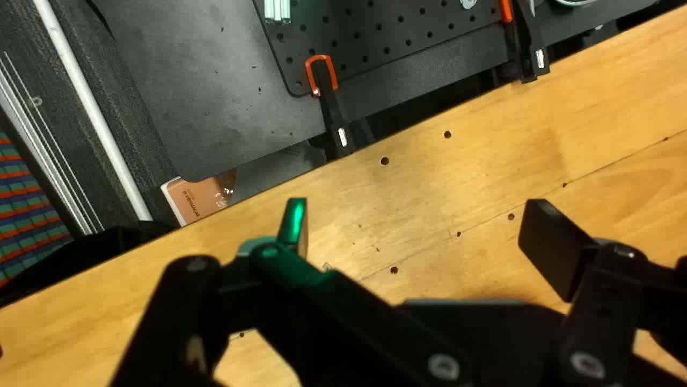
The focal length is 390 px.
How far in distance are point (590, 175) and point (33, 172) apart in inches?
52.52

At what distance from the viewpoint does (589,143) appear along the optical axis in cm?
50.4

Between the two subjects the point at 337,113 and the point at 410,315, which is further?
the point at 337,113

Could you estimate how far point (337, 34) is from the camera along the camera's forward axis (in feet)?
1.53

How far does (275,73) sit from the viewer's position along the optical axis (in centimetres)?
46.5

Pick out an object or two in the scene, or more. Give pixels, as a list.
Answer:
- patterned floor (30,226)

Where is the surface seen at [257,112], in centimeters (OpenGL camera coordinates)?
(-10.5, 9.9, -46.8)

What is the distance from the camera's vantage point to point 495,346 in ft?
0.27

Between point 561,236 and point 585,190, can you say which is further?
point 585,190

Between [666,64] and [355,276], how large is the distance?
0.48 m

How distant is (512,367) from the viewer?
0.08 metres

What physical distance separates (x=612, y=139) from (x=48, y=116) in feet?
4.54

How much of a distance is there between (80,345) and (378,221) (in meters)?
0.38

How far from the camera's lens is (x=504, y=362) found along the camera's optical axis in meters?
0.08

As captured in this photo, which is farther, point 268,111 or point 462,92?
point 462,92

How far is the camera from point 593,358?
6.9 cm

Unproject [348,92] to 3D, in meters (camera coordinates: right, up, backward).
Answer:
(0.003, 0.124, -0.475)

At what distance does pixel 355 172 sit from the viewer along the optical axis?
0.48 meters
